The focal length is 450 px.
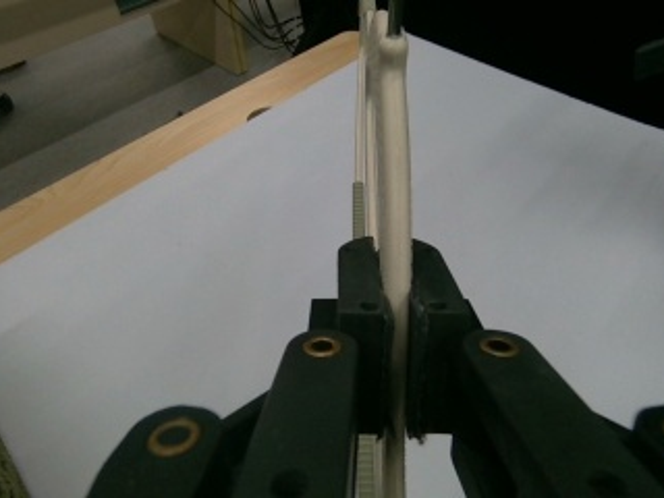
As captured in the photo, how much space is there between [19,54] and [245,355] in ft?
4.286

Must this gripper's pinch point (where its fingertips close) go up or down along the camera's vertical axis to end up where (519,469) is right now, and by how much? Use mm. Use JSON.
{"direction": "down", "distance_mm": 20}

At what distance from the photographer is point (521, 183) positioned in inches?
16.88

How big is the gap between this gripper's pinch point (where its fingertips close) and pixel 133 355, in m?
0.269

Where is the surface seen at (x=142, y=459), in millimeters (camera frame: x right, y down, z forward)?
(-22, 25, 53)

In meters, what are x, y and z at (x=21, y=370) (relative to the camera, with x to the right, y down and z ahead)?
(-0.218, 0.086, 0.316)

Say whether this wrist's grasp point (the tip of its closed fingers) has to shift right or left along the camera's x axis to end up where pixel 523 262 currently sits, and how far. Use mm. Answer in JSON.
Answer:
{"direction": "right", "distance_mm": 146}

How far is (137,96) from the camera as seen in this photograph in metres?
1.632

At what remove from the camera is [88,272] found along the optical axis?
0.372 meters

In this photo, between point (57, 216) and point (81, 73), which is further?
point (81, 73)

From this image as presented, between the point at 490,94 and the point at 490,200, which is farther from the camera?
the point at 490,94

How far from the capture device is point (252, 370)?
1.026ft

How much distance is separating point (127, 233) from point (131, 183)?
0.091 metres

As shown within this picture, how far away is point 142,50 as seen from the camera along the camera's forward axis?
1851 millimetres

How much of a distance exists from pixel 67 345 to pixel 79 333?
1.2cm

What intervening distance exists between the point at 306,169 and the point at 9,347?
0.938 ft

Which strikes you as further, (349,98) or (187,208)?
(349,98)

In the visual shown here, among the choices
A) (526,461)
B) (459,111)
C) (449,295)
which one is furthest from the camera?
(459,111)

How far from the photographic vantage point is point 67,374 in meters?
0.314

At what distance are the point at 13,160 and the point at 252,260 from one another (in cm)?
142.3

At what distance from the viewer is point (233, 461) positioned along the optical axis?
0.062 m

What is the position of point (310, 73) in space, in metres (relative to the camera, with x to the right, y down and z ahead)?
(-0.029, -0.235, 0.599)

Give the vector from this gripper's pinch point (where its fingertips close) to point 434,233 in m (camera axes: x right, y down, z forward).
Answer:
(0.078, -0.020, 0.278)

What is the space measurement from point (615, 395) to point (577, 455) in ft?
0.996

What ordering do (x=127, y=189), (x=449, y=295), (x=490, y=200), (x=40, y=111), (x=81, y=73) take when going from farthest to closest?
(x=81, y=73) → (x=40, y=111) → (x=127, y=189) → (x=490, y=200) → (x=449, y=295)

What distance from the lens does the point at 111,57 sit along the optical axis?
5.983 ft

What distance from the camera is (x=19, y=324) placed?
0.341 metres
